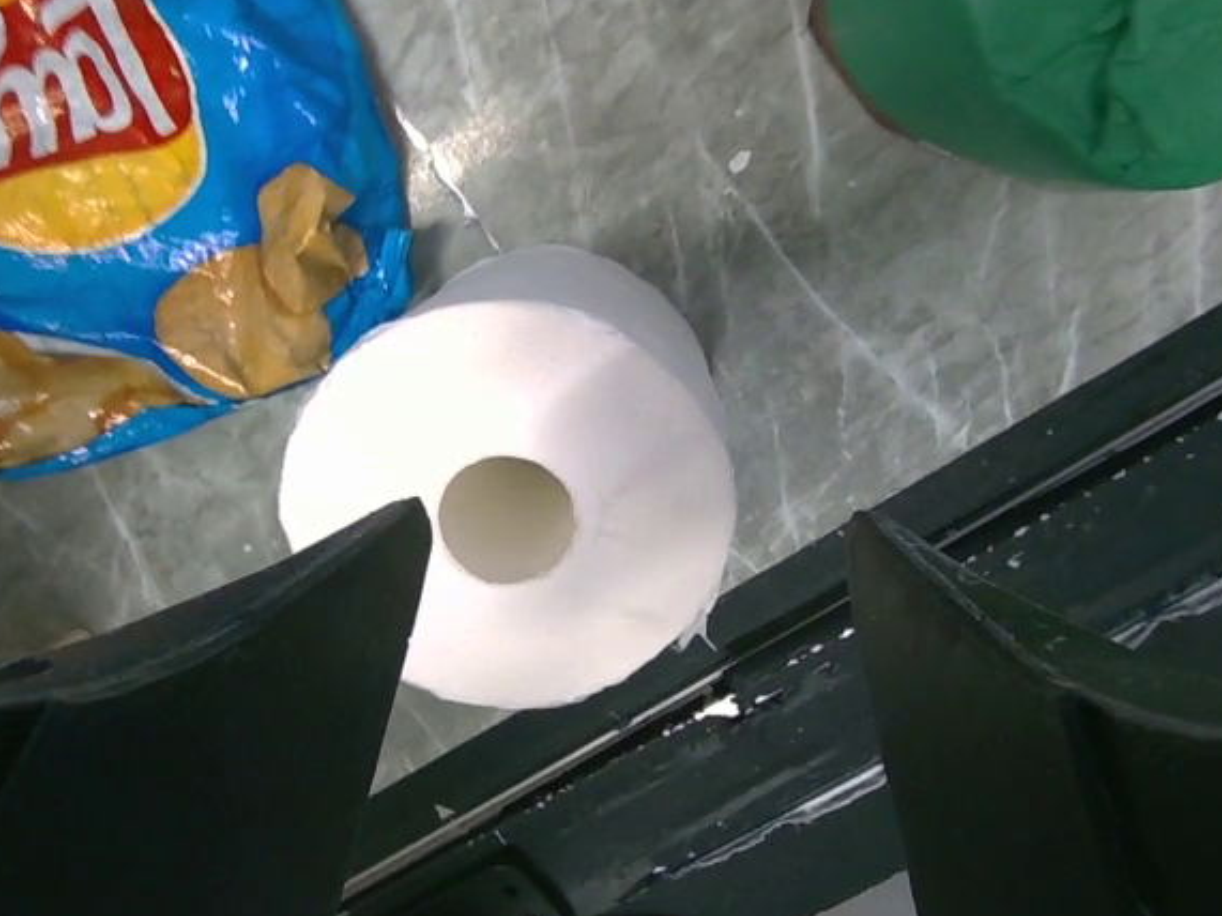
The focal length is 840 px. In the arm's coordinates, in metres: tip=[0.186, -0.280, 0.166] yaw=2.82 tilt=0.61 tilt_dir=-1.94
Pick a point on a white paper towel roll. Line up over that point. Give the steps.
White paper towel roll: at (544, 405)
Where the gripper would land: (636, 436)
Error right in the image ≈ -0.022 m
Error up in the image ≈ 0.008 m
Image right, in the arm's axes = (cos(yaw), sin(yaw)) = (cos(2.82), sin(2.82)) = (-0.949, 0.316)
Image up, in the arm's axes = (-sin(yaw), cos(yaw)) = (-0.316, -0.949)
Move = error right × image right + error up × image up = -0.022 × (-0.949, 0.316) + 0.008 × (-0.316, -0.949) = (0.018, -0.015) m
Goal = tip + move = (0.186, -0.280) + (0.018, -0.015) = (0.204, -0.295) m
Distance to move = √(0.018² + (-0.015)²) = 0.023 m
Already lined up (within 0.02 m)? 0.023 ≥ 0.02, so no
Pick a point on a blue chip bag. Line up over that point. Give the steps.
Blue chip bag: at (195, 212)
Where the gripper would land: (636, 436)
Error right in the image ≈ -0.139 m
Error up in the image ≈ 0.049 m
Image right, in the arm's axes = (cos(yaw), sin(yaw)) = (cos(2.82), sin(2.82)) = (-0.949, 0.316)
Image up, in the arm's axes = (-sin(yaw), cos(yaw)) = (-0.316, -0.949)
Move = error right × image right + error up × image up = -0.139 × (-0.949, 0.316) + 0.049 × (-0.316, -0.949) = (0.116, -0.090) m
Goal = tip + move = (0.186, -0.280) + (0.116, -0.090) = (0.302, -0.370) m
Distance to move = √(0.116² + (-0.090)²) = 0.147 m
Already lined up (within 0.02 m)? 0.147 ≥ 0.02, so no
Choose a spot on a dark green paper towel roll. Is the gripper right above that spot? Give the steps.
Dark green paper towel roll: at (1113, 43)
Where the gripper would land: (636, 436)
Error right in the image ≈ 0.096 m
Error up in the image ≈ 0.087 m
Image right, in the arm's axes = (cos(yaw), sin(yaw)) = (cos(2.82), sin(2.82)) = (-0.949, 0.316)
Image up, in the arm's axes = (-sin(yaw), cos(yaw)) = (-0.316, -0.949)
Move = error right × image right + error up × image up = 0.096 × (-0.949, 0.316) + 0.087 × (-0.316, -0.949) = (-0.119, -0.052) m
Goal = tip + move = (0.186, -0.280) + (-0.119, -0.052) = (0.067, -0.332) m
Distance to move = √((-0.119)² + (-0.052)²) = 0.130 m
Lined up (within 0.02 m)? 0.130 ≥ 0.02, so no
